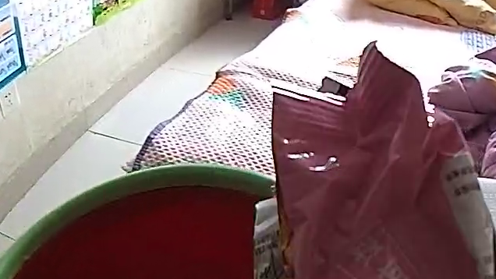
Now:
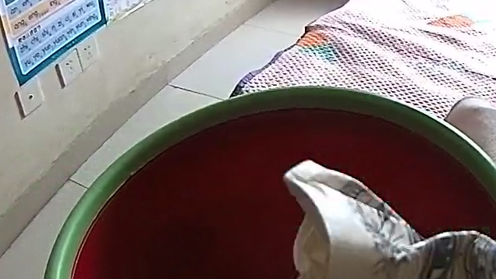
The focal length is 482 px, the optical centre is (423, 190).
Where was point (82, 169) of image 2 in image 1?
[6, 220]
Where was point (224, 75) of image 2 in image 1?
[140, 122]
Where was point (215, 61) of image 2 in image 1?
[133, 106]
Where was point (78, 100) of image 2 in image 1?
[0, 149]
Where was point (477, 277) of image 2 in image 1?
moved
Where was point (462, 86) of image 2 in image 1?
hidden
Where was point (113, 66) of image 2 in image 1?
[33, 113]
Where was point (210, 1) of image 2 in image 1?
[128, 44]
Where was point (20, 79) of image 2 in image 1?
out of view
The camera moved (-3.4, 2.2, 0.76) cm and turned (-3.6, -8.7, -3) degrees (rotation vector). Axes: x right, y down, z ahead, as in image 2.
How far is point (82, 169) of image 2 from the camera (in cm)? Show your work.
Match in image 1: (6, 220)
Lens distortion: too large to triangulate
Depth ≈ 127.1 cm
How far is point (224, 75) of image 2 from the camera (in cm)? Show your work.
Match in image 1: (140, 122)
Lens distortion: too large to triangulate
Depth ≈ 174.1 cm
